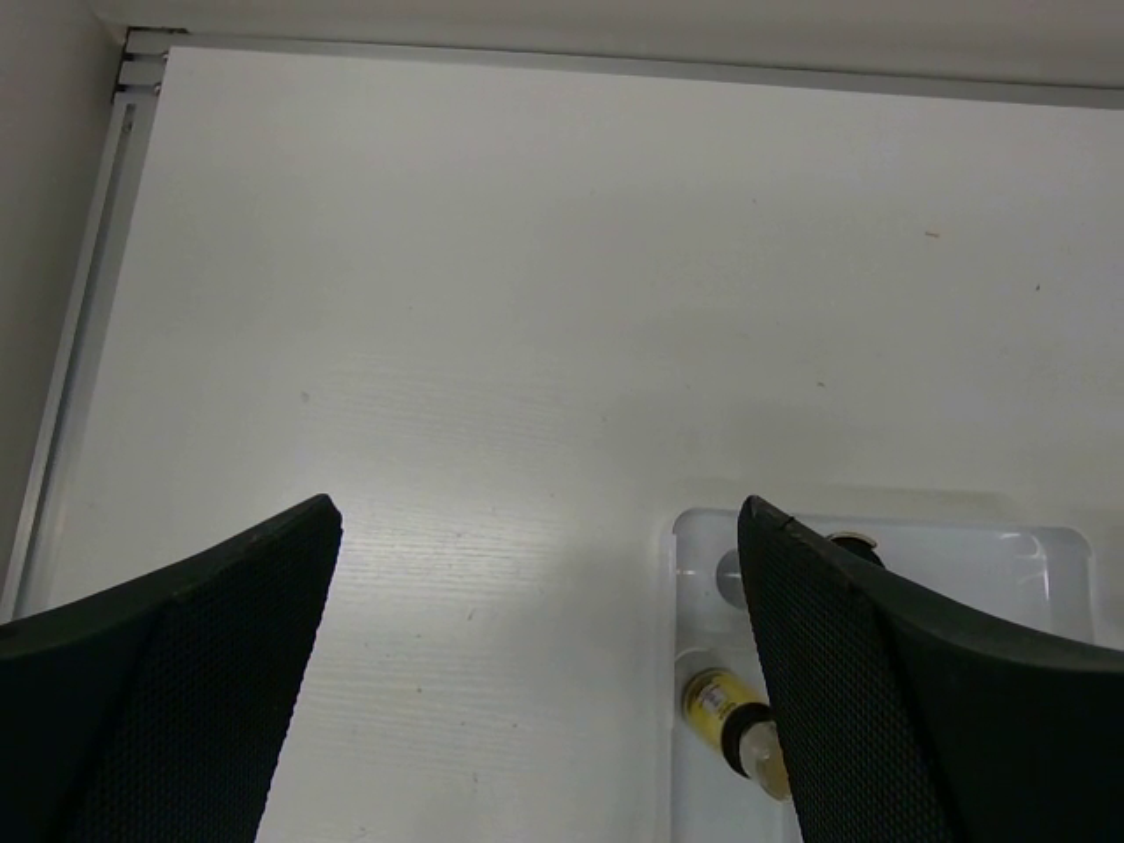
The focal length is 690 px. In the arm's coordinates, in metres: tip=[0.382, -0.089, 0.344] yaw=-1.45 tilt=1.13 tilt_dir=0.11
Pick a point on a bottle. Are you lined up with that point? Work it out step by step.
Bottle: pixel (727, 715)
Spot straight below the gripper: (540, 571)
Offset right in the image ≈ 0.100 m
Offset up in the image ≈ -0.077 m
Image right, in the arm's axes = (cos(yaw), sin(yaw)) = (cos(-1.45), sin(-1.45)) = (0.121, -0.993)
Image up, in the arm's axes = (-sin(yaw), cos(yaw)) = (0.993, 0.121)
Move = offset right × image right + offset up × image up = 0.100 × (0.121, -0.993) + (-0.077) × (0.993, 0.121) = (-0.064, -0.109) m
Goal = tip + move = (0.382, -0.089) + (-0.064, -0.109) = (0.318, -0.198) m
Length of the move = √((-0.064)² + (-0.109)²) = 0.126 m
Lined up (within 0.02 m)? 0.126 ≥ 0.02, so no
